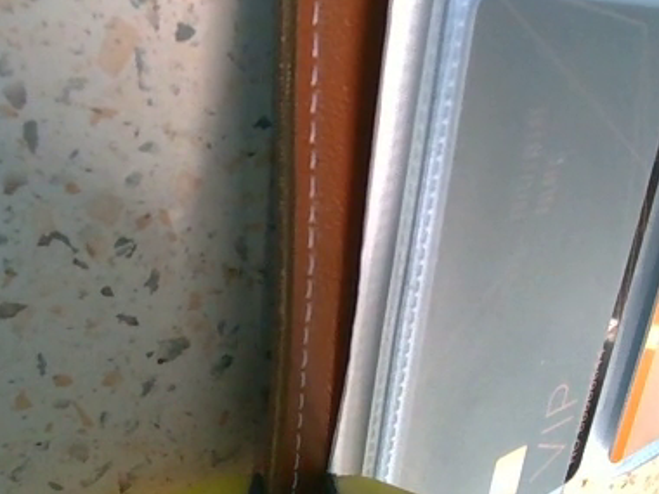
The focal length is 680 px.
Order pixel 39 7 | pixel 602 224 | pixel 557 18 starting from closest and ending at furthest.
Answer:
1. pixel 39 7
2. pixel 557 18
3. pixel 602 224

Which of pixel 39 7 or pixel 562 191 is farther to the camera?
pixel 562 191

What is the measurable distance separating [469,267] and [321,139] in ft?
0.091

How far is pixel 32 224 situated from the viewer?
6.7 centimetres

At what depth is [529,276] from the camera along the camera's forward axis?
0.317ft

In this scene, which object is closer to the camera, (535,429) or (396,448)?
(396,448)

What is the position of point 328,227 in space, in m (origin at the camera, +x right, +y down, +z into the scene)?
(0.000, -0.002, 0.076)

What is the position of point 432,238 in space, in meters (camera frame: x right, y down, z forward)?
(0.012, -0.001, 0.081)

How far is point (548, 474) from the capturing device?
124 millimetres

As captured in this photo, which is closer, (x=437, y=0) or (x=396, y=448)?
(x=437, y=0)

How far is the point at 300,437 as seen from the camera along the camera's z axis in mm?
84

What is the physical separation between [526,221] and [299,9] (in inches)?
1.69

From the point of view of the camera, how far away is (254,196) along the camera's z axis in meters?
0.083

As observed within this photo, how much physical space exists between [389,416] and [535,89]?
0.148 feet

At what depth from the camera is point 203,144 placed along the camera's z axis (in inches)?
3.01

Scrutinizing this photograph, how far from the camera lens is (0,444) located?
0.240 feet

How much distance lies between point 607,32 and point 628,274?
0.044 meters

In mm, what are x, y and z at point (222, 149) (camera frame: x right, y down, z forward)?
(-12, -11, 78)

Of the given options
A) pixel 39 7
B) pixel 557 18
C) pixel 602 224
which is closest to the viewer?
pixel 39 7

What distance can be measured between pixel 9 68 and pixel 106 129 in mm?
11

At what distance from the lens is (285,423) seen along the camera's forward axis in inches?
3.21

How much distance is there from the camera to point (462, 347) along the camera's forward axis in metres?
0.093
